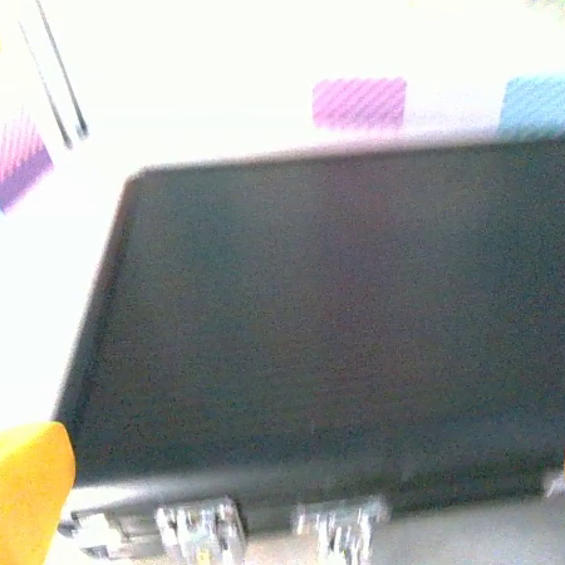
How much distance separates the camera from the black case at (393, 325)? The black case at (393, 325) lies at roughly 19.8 cm from the camera.
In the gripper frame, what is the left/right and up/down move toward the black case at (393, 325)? The sideways and vertical offset from the gripper's axis to the black case at (393, 325) is 3.1 cm right and 3.6 cm down.
